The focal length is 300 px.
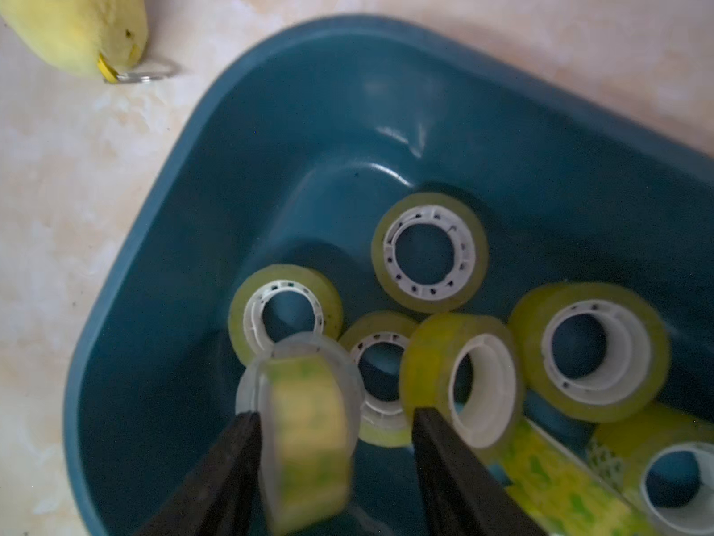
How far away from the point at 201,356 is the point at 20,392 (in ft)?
0.42

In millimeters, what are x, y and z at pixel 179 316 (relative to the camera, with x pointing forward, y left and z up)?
(112, 70, -18)

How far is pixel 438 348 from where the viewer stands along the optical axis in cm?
10.5

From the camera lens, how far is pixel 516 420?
0.11 metres

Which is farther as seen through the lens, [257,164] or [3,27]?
[3,27]

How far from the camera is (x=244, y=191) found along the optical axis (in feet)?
0.39

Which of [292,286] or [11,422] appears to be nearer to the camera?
[292,286]

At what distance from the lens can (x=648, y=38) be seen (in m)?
0.15

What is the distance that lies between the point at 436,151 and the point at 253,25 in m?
0.13

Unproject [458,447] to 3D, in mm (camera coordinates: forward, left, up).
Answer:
(79, -25, -42)

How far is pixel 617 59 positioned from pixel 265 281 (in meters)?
0.18

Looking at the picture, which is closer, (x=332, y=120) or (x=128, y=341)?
(x=128, y=341)

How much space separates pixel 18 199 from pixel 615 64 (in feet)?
1.06

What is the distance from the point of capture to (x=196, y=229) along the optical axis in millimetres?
104

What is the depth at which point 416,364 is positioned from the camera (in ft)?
0.35

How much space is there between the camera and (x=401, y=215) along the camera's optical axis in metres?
0.13

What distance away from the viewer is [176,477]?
10.2 cm

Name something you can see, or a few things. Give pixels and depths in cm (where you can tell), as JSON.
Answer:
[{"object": "storage box", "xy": [255, 139], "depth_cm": 10.7}, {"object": "transparent tape", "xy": [306, 441]}, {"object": "yellow-green band", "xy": [550, 472]}]
